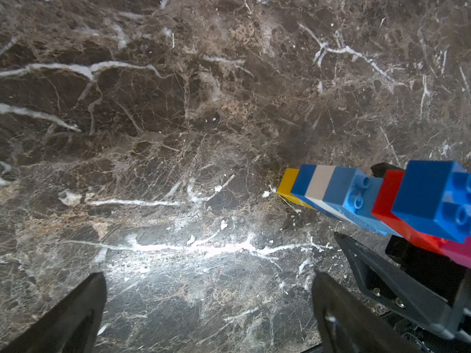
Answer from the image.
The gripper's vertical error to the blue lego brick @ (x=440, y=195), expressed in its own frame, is 29 millimetres up.
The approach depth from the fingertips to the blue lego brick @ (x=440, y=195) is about 26 millimetres.
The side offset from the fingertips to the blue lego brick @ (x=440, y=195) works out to 118 millimetres right.
